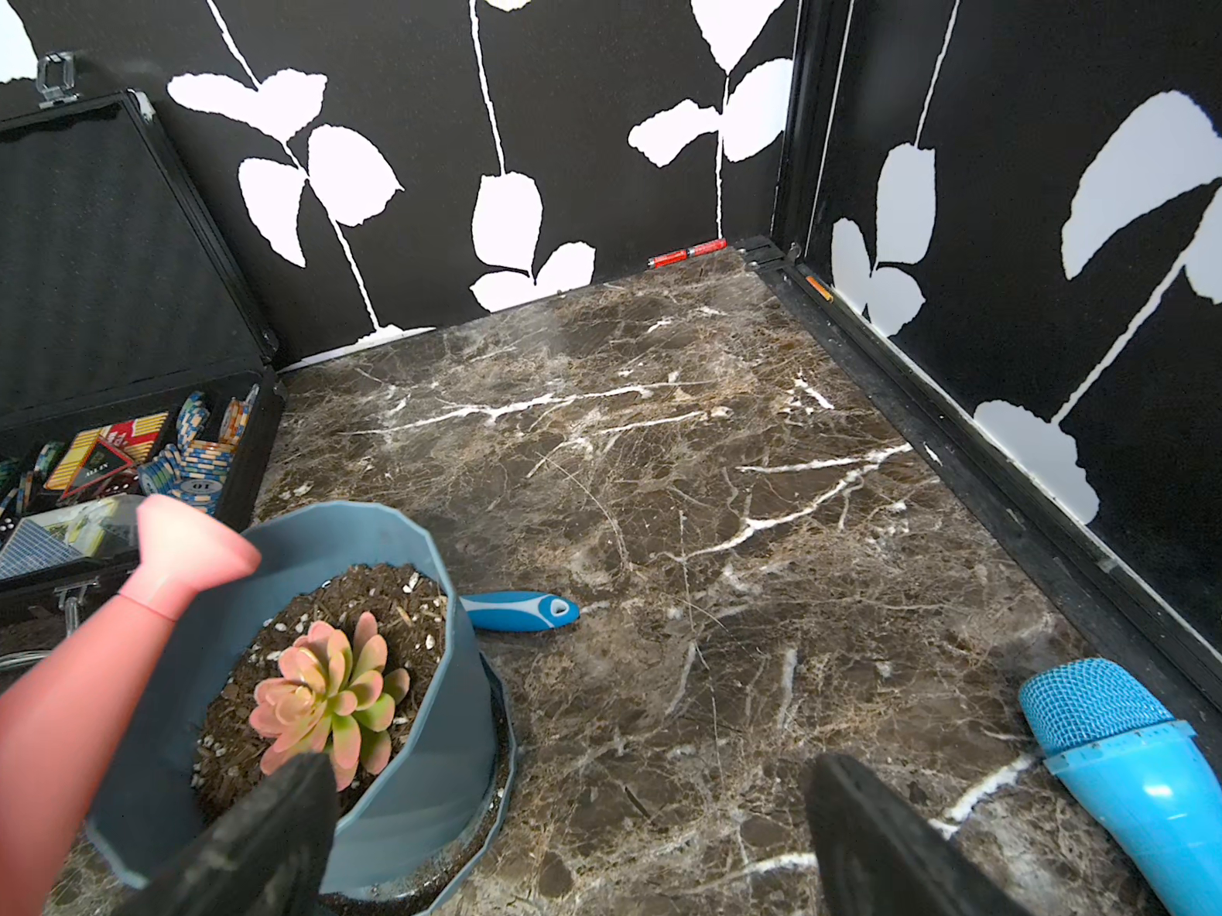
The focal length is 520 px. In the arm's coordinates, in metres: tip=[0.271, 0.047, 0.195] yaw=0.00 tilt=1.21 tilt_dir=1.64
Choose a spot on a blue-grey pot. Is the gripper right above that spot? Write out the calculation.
Blue-grey pot: at (419, 804)
Going straight down, the gripper lands at: (646, 898)
Gap right in the image ≈ -0.072 m
Gap up in the image ≈ 0.018 m
Image right, in the arm's axes = (cos(yaw), sin(yaw)) = (cos(0.00), sin(0.00)) = (1.000, 0.000)
Image up, in the arm's axes = (-sin(yaw), cos(yaw)) = (0.000, 1.000)
Move = gap right × image right + gap up × image up = -0.072 × (1.000, 0.000) + 0.018 × (0.000, 1.000) = (-0.072, 0.018) m
Target = tip + move = (0.271, 0.047) + (-0.072, 0.018) = (0.199, 0.065) m
Distance to move = √((-0.072)² + 0.018²) = 0.074 m
Lined up (within 0.02 m)? 0.074 ≥ 0.02, so no
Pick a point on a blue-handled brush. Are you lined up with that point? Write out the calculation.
Blue-handled brush: at (511, 610)
Going straight down, the gripper lands at: (646, 898)
Gap right in the image ≈ -0.068 m
Gap up in the image ≈ 0.130 m
Image right, in the arm's axes = (cos(yaw), sin(yaw)) = (cos(0.00), sin(0.00)) = (1.000, 0.000)
Image up, in the arm's axes = (-sin(yaw), cos(yaw)) = (0.000, 1.000)
Move = gap right × image right + gap up × image up = -0.068 × (1.000, 0.000) + 0.130 × (0.000, 1.000) = (-0.068, 0.130) m
Target = tip + move = (0.271, 0.047) + (-0.068, 0.130) = (0.203, 0.177) m
Distance to move = √((-0.068)² + 0.130²) = 0.147 m
Lined up (within 0.02 m)? 0.147 ≥ 0.02, so no
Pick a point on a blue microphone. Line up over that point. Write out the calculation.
Blue microphone: at (1125, 759)
Going straight down, the gripper lands at: (646, 898)
Gap right in the image ≈ 0.188 m
Gap up in the image ≈ 0.034 m
Image right, in the arm's axes = (cos(yaw), sin(yaw)) = (cos(0.00), sin(0.00)) = (1.000, 0.000)
Image up, in the arm's axes = (-sin(yaw), cos(yaw)) = (0.000, 1.000)
Move = gap right × image right + gap up × image up = 0.188 × (1.000, 0.000) + 0.034 × (0.000, 1.000) = (0.188, 0.034) m
Target = tip + move = (0.271, 0.047) + (0.188, 0.034) = (0.459, 0.081) m
Distance to move = √(0.188² + 0.034²) = 0.191 m
Lined up already (within 0.02 m)? 0.191 ≥ 0.02, so no
